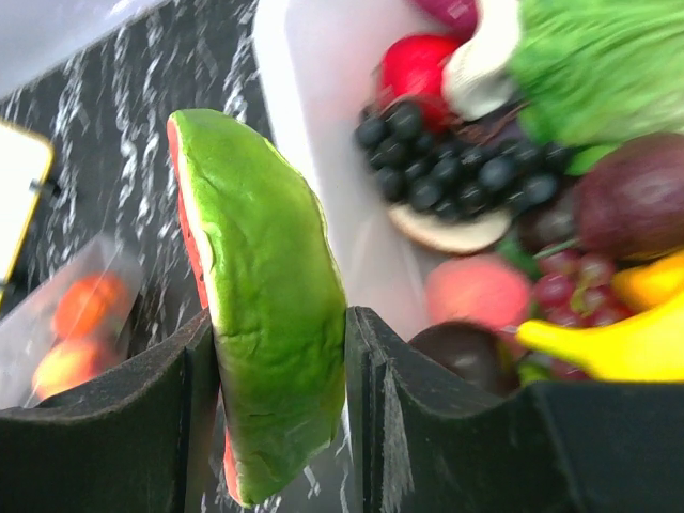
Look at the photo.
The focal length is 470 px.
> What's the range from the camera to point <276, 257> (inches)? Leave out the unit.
5.0
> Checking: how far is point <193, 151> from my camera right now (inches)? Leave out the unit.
4.9
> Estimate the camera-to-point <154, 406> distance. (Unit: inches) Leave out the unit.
3.0
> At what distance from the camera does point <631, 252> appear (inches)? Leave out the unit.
8.8
